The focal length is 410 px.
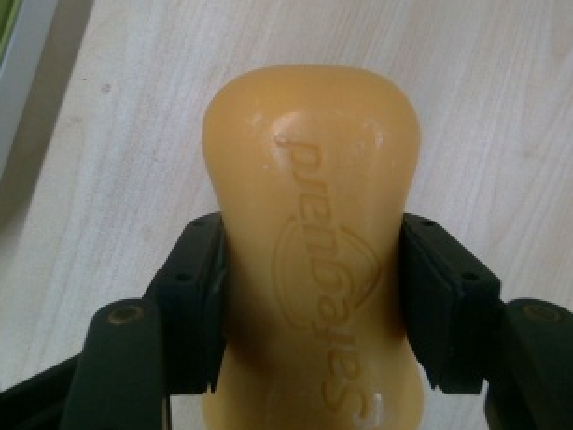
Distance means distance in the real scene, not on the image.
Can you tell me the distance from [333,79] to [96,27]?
0.334 ft

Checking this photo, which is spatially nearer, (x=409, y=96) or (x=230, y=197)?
(x=230, y=197)

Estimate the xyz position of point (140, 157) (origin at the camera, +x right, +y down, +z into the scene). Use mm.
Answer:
(-52, -20, 143)

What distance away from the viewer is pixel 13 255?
0.443 ft

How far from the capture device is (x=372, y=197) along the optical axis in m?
0.083

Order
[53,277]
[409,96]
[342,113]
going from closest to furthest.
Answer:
[342,113] < [53,277] < [409,96]

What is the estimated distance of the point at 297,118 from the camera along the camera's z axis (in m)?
0.079

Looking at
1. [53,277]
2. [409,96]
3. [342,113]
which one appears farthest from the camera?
[409,96]

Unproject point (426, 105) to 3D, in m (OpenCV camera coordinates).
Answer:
(0.056, -0.043, 0.164)

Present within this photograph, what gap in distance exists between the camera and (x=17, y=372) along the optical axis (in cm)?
13.5

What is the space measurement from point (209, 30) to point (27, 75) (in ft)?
0.206

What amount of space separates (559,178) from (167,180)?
0.162 meters

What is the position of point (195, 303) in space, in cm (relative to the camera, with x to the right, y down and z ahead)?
(-1.6, 1.5, 7.0)

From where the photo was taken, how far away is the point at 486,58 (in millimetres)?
169

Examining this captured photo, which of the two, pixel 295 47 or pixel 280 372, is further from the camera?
pixel 295 47

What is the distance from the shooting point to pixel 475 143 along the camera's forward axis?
0.551ft

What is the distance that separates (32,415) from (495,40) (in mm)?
195

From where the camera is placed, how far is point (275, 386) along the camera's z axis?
8.4 centimetres

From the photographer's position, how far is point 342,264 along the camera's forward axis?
83mm

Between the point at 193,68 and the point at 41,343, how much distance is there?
0.364 ft

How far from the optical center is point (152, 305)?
0.229 feet
